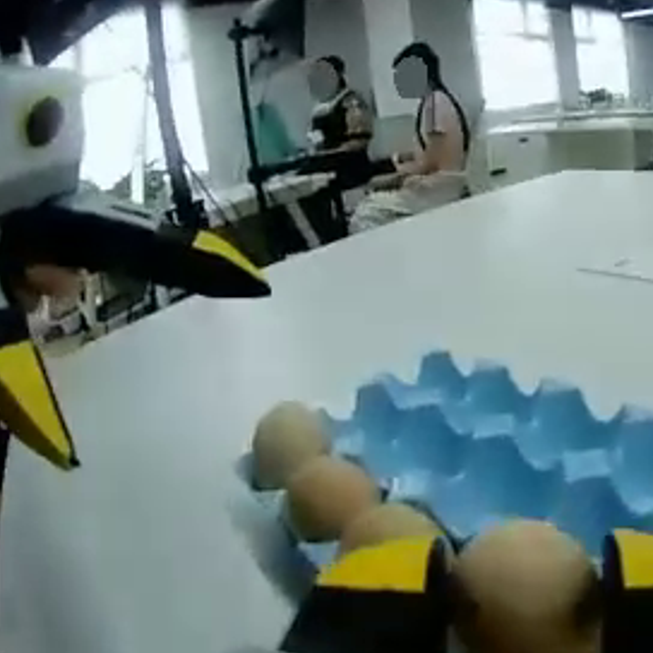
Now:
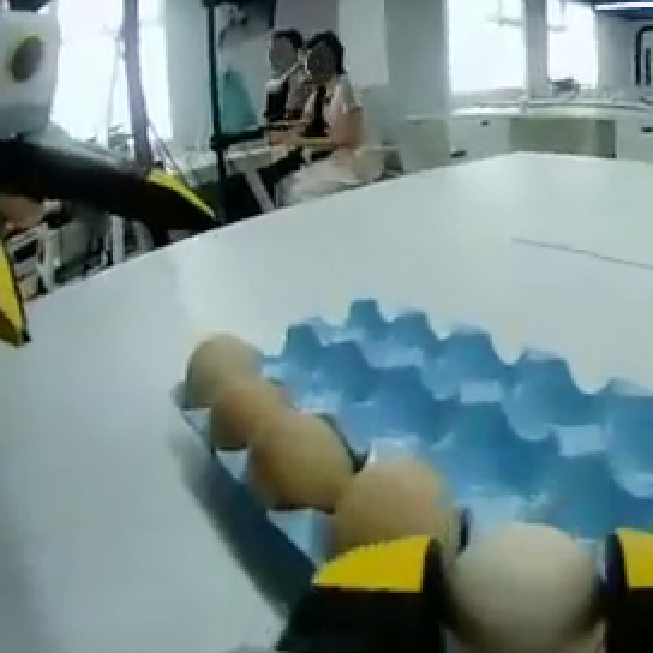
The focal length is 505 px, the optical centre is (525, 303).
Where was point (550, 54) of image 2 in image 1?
[581, 65]
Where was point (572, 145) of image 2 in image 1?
[614, 158]
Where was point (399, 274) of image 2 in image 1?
[466, 319]
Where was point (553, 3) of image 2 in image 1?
[579, 15]
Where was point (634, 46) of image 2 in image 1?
out of view
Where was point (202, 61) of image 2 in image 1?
[234, 94]
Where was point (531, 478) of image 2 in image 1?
hidden
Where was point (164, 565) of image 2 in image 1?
out of view
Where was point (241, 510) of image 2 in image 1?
hidden
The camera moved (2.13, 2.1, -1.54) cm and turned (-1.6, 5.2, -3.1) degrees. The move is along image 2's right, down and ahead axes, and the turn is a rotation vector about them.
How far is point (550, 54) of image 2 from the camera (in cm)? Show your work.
In image 1: (581, 65)
Lens distortion: too large to triangulate
Depth by eye: about 577.8 cm
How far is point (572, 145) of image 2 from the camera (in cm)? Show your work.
In image 1: (614, 158)
Lens distortion: too large to triangulate
Depth by eye: about 342.9 cm
